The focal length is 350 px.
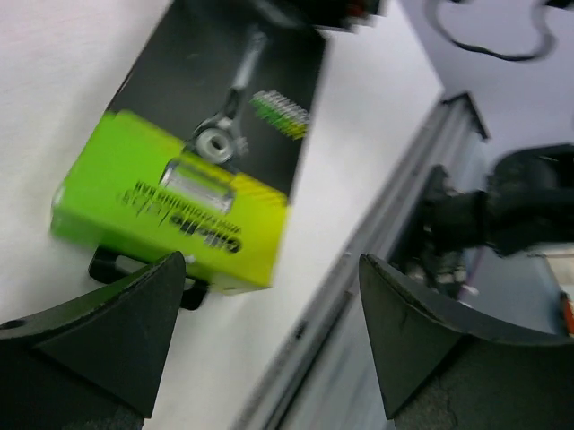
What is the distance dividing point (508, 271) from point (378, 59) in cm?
40.9

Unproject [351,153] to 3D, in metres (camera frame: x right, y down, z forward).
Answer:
(0.068, -0.068, 0.365)

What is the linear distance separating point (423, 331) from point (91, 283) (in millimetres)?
168

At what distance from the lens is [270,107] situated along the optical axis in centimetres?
22.3

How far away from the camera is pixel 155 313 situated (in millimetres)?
116

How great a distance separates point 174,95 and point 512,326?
17.1cm

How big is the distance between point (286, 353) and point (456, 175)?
16.63 inches

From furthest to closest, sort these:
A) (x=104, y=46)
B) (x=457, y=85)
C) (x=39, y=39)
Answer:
(x=457, y=85), (x=104, y=46), (x=39, y=39)

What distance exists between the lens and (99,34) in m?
0.216

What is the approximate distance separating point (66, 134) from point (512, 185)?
0.339 meters

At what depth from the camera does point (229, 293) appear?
22.0 cm

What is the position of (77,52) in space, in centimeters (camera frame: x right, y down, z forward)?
(-12.2, -9.8, 20.4)

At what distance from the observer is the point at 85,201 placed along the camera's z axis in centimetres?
14.1

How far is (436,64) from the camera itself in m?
0.590

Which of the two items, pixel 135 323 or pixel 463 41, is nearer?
pixel 135 323

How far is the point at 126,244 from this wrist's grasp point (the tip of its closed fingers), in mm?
68

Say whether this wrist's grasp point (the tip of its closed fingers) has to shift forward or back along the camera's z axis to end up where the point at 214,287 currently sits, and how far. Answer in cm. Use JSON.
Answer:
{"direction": "forward", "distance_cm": 5.0}

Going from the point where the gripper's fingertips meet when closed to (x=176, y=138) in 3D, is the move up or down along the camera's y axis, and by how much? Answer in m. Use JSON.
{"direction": "up", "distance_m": 0.057}

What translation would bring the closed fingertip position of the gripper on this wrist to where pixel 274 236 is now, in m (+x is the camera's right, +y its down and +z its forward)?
(-0.001, -0.007, 0.051)

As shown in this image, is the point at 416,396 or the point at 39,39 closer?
the point at 416,396

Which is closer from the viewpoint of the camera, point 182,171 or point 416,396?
point 416,396

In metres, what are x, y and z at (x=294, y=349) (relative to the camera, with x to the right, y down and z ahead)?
(0.007, 0.098, 0.263)

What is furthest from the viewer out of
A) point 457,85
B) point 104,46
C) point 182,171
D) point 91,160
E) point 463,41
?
point 457,85

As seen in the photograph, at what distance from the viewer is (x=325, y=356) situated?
280 millimetres

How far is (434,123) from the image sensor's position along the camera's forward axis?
0.535 m

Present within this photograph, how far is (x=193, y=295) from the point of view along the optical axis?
19.3cm

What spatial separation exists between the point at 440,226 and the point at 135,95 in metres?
0.326
